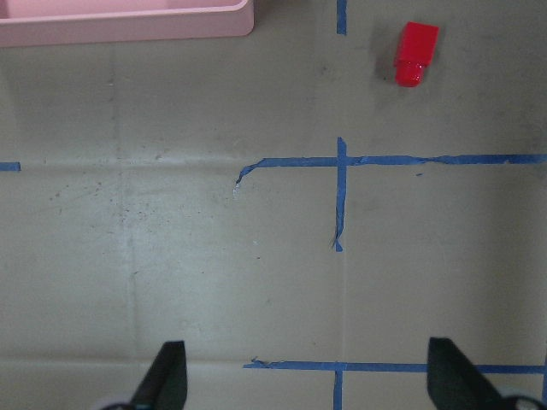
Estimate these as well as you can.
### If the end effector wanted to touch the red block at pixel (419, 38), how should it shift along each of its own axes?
Right 12.8 centimeters; up 19.5 centimeters; forward 25.1 centimeters.

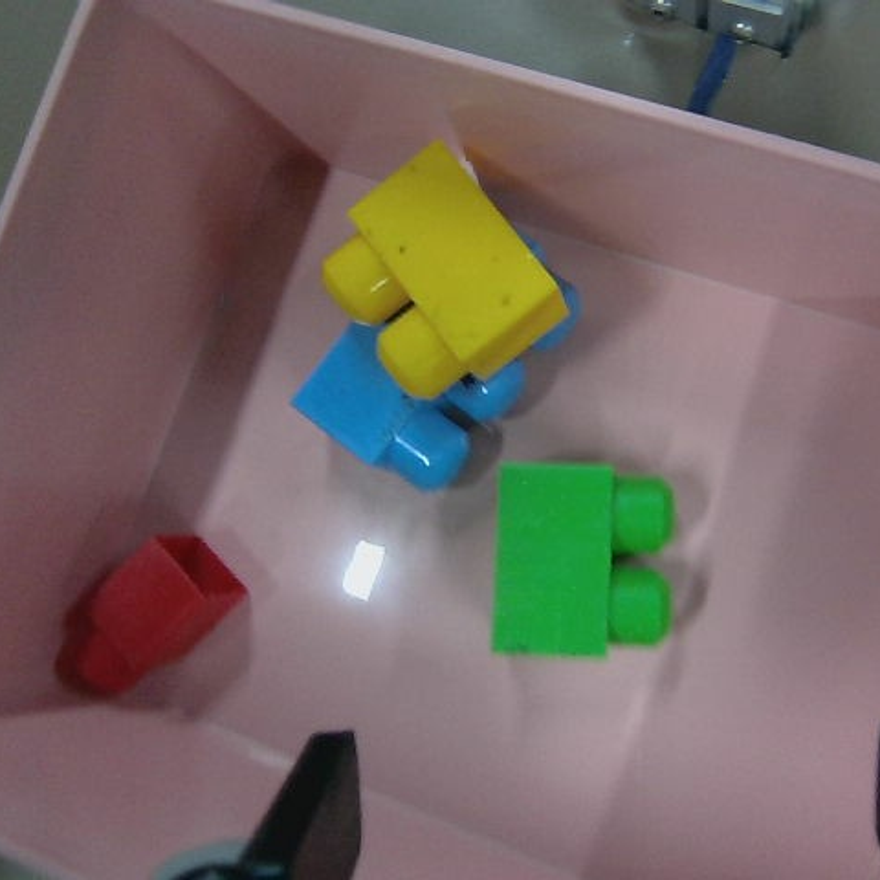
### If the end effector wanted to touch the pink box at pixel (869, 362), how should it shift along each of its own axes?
Right 10.0 centimeters; up 6.9 centimeters; forward 14.9 centimeters.

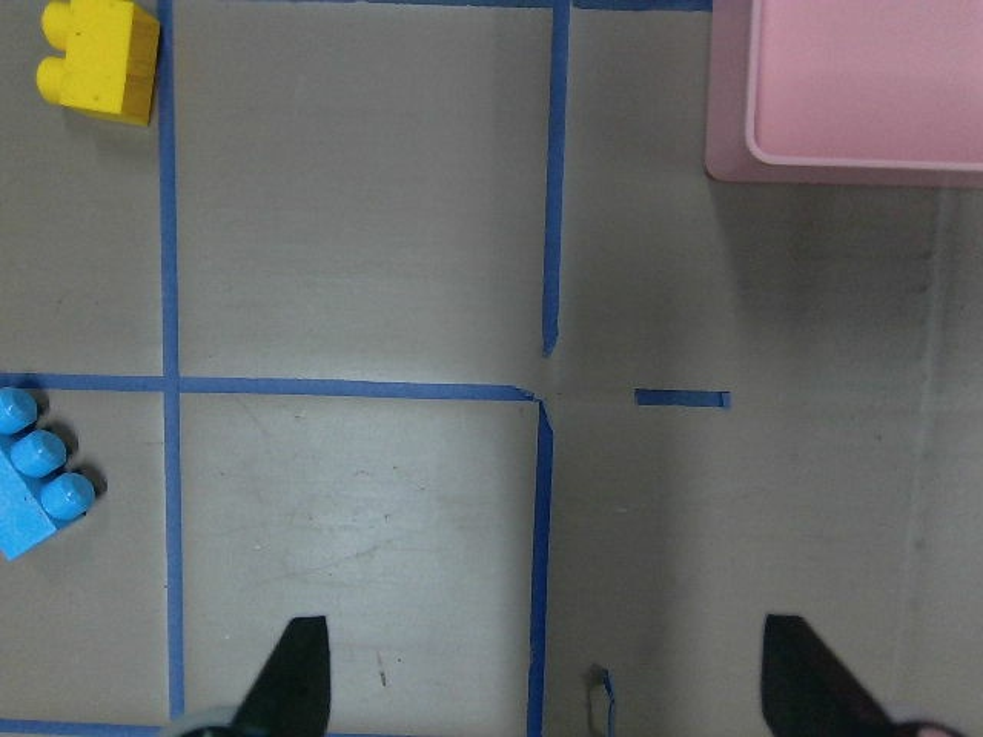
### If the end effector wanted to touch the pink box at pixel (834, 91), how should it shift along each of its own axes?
Right 19.0 centimeters; up 19.5 centimeters; forward 29.3 centimeters.

